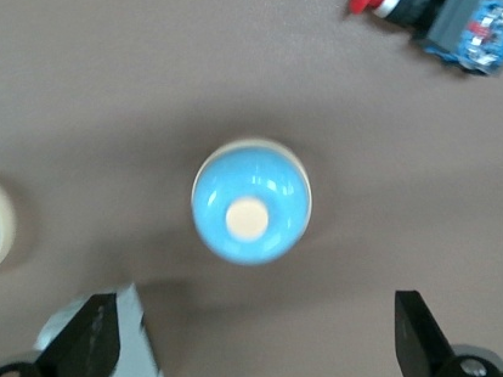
Question: Which way, and how far, should the hand shift sideways to be centered on the outer bell (cm)? Leave out the unit. Use signs: + is left.
Answer: +0.5

Question: Would the hand remain short of the outer bell following a 3 cm forward move along its axis?
Answer: yes

Question: Should the gripper go up or down in the onboard camera view so it's aimed squarely at the outer bell?
Answer: up

